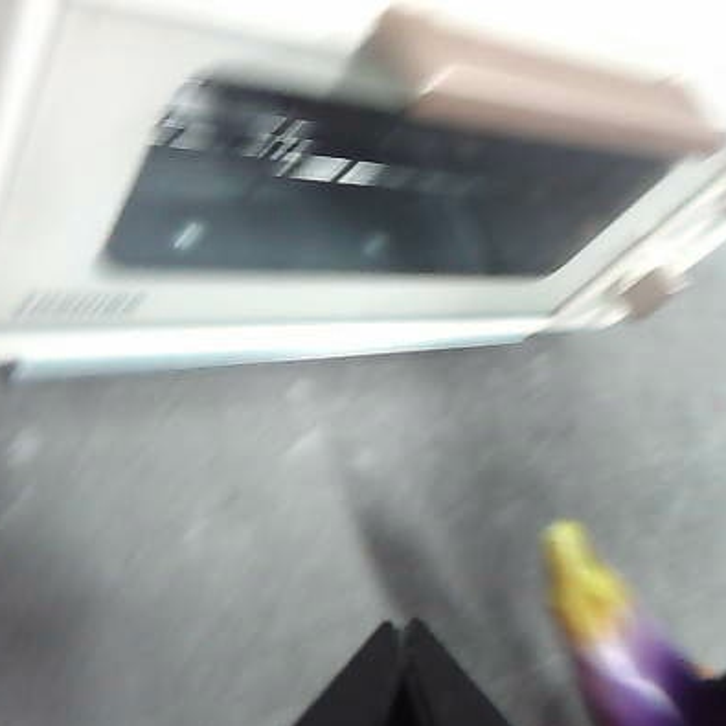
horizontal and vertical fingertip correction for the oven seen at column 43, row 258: 0.11 m left, 0.03 m up.
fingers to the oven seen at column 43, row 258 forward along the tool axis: 0.15 m.
